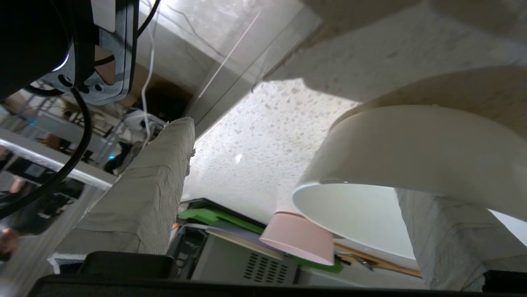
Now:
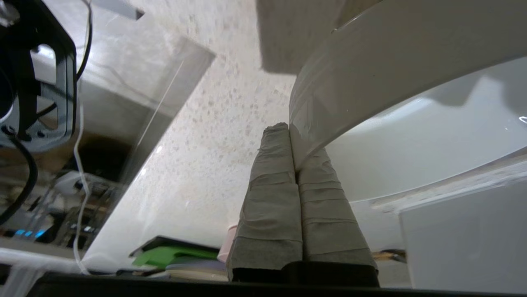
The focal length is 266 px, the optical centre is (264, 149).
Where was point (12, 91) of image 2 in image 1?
[68, 38]
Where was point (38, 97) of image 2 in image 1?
[96, 46]
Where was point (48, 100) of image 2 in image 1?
[106, 52]
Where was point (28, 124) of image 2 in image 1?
[85, 76]
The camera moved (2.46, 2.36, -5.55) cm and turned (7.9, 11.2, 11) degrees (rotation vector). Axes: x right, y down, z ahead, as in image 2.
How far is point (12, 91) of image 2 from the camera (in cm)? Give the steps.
Same point in image 1: (68, 38)
Lens distortion: small
Corrected for the turn = (68, 38) rotated by (-7.9, -11.2, -11) degrees = (-34, 112)
Disparity in x = -34 - 12 = -46 px
Pixels from centre = -34 - 264 = -298 px
Depth = (focal length * move right - pixels from centre * move ahead) / disparity = (266 * 2.46 - (-298) * (-5.55)) / (-46) = (654.36 - 1653.9) / (-46) = -999.54 / (-46) = 21.7 cm
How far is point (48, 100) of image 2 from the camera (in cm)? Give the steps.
Same point in image 1: (106, 52)
Lens distortion: small
Corrected for the turn = (106, 52) rotated by (-7.9, -11.2, -11) degrees = (18, 120)
Disparity in x = 18 - 48 = -30 px
Pixels from centre = 18 - 264 = -246 px
Depth = (focal length * move right - pixels from centre * move ahead) / disparity = (266 * 2.46 - (-246) * (-5.55)) / (-30) = (654.36 - 1365.3) / (-30) = -710.94 / (-30) = 23.7 cm
